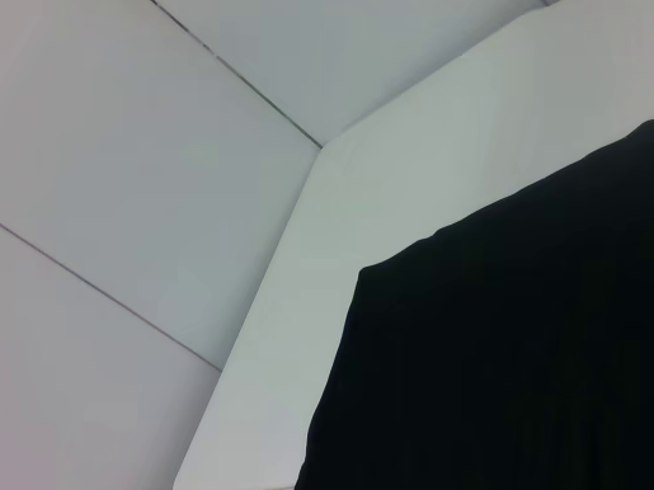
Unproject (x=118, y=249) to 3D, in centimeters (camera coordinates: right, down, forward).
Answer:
(-24.9, 0.5, 91.6)

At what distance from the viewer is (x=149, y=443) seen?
889 millimetres

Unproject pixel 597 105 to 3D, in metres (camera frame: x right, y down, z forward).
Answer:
(0.232, -0.120, 0.673)

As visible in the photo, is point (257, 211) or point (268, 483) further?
point (257, 211)

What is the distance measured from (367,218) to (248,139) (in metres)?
0.27

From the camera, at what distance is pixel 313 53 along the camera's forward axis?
3.367 ft

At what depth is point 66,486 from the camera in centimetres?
82.2

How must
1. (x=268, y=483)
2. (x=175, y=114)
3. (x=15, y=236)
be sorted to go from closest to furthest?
(x=268, y=483)
(x=15, y=236)
(x=175, y=114)

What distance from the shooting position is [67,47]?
928 mm

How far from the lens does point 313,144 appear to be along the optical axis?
1.13m

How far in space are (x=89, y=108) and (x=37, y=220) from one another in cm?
15.7

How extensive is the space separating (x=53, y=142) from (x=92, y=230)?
11.1 centimetres

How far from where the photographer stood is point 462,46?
38.33 inches

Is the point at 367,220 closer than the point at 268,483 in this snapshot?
No

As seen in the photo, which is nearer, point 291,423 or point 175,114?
point 291,423

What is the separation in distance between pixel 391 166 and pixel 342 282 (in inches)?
6.63

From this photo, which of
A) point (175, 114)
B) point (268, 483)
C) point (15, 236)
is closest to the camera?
point (268, 483)

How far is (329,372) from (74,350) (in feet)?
1.01

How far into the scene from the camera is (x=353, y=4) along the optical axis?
3.154 feet

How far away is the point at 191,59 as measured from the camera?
1.04 metres

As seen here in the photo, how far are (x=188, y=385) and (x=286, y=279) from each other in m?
0.17

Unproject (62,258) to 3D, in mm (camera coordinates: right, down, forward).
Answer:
(-302, 15, 875)

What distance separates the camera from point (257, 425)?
31.30 inches
